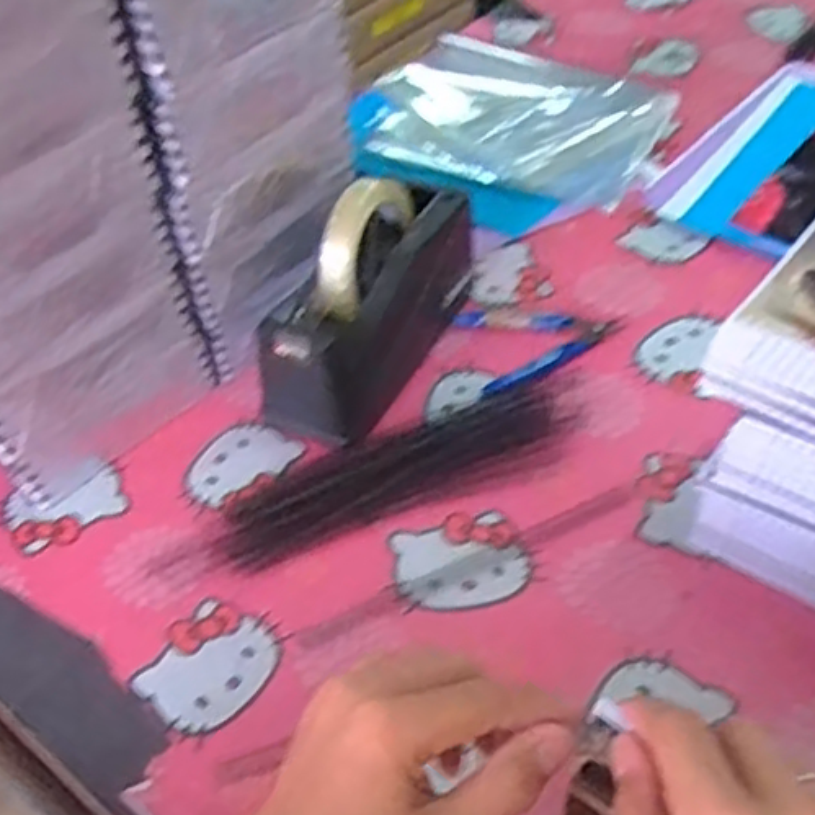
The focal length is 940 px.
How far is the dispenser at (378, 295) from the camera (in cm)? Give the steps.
Edge pixels: (446, 190), (293, 436)
Actual size ≈ 20.4 cm
Size in the image = √((446 - 293)² + (436 - 190)²) = 290 px
Depth = focal length · actual size / size in the image = 940 · 20.4 / 290 = 66.1 cm
